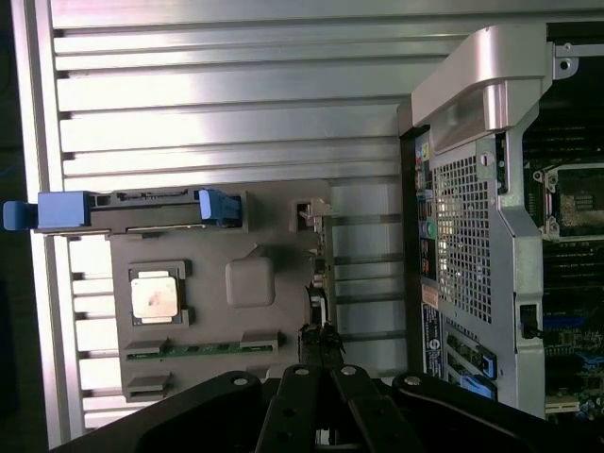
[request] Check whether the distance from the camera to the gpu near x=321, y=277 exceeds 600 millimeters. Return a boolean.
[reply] false
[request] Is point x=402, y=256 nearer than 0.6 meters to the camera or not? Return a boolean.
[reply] true
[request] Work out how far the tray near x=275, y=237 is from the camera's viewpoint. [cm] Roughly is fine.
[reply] Maybe 37 centimeters.
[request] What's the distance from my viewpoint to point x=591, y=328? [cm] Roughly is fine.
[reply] About 37 centimeters.
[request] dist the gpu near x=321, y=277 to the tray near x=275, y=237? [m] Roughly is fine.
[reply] Close to 0.09 meters.
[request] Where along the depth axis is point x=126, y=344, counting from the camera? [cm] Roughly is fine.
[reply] Roughly 36 centimeters.
